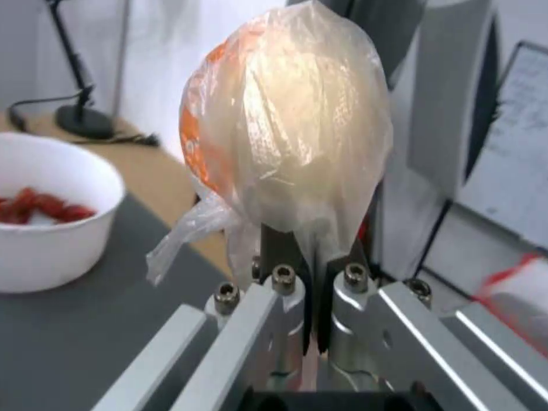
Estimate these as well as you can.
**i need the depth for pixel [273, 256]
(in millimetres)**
approx. 103 mm

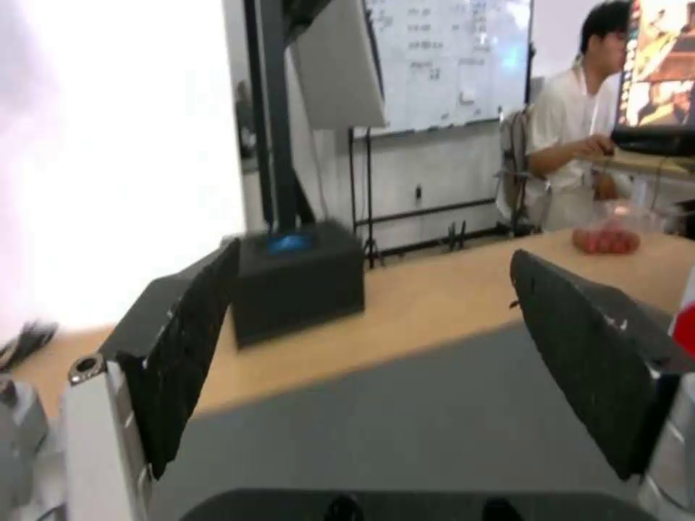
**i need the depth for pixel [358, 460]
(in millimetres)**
approx. 335 mm

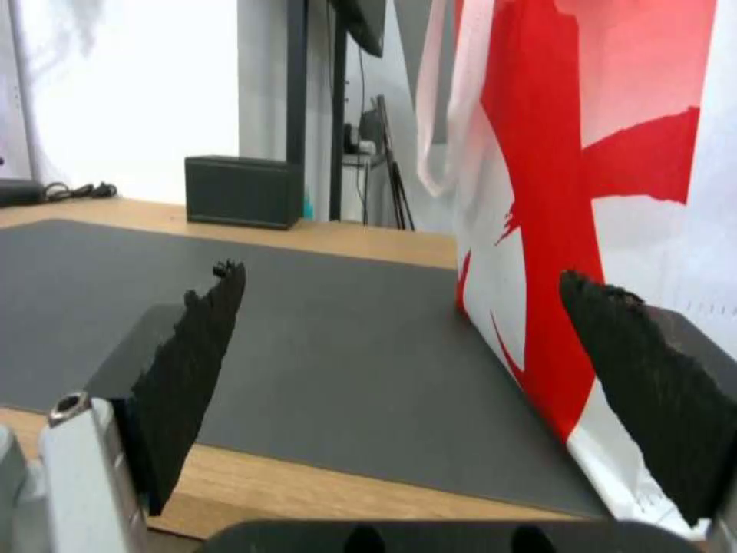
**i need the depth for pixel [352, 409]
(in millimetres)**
approx. 305 mm

